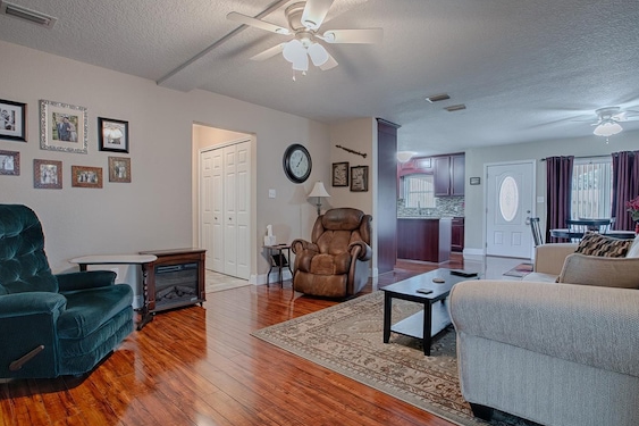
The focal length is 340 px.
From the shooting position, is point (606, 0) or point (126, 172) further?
point (126, 172)

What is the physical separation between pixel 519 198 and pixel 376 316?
5753mm

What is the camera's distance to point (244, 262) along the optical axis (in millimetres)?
5005

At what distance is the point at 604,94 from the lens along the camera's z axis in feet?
13.7

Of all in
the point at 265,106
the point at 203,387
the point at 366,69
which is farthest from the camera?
the point at 265,106

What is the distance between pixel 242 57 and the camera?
10.3 feet

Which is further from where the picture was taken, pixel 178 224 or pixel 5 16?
pixel 178 224

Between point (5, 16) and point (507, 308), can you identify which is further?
point (5, 16)

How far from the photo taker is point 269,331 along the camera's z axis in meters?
2.92

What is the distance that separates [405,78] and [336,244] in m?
2.19

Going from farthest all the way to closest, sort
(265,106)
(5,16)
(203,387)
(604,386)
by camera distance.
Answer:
1. (265,106)
2. (5,16)
3. (203,387)
4. (604,386)

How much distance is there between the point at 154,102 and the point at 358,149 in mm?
2969

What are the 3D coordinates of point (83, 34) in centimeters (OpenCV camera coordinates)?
(-191, -144, 274)

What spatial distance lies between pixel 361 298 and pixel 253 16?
3.04m

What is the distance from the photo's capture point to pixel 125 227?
355cm

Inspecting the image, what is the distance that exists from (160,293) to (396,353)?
2381 mm

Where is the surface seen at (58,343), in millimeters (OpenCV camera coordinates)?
(-1536, 768, 1971)

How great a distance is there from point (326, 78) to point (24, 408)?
3.55 metres

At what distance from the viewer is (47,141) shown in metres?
3.09

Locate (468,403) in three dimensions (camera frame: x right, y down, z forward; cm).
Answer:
(81, 104, 183)

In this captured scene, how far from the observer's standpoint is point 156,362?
2.34 meters

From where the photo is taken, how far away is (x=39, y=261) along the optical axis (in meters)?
2.50

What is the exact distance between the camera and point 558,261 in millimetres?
3341
